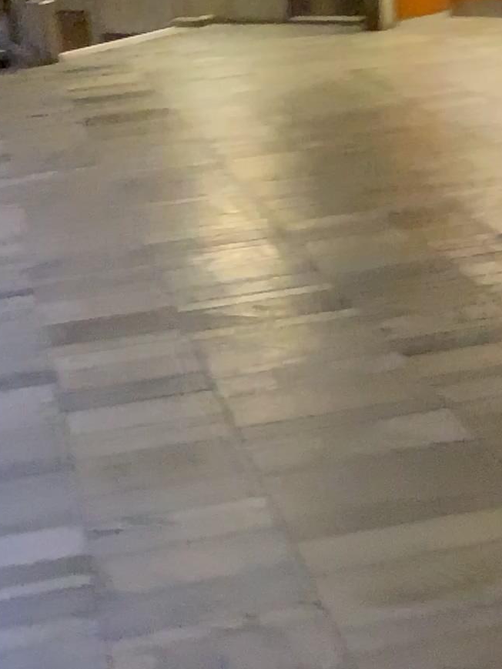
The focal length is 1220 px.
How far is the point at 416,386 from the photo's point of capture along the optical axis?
3482 mm

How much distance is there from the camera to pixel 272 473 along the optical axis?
3061mm

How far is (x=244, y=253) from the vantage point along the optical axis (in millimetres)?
4764

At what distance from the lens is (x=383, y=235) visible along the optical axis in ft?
15.6

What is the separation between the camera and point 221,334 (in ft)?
13.1

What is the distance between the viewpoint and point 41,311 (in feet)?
14.4

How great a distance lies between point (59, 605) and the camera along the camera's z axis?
8.44 feet

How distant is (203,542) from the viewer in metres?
2.77
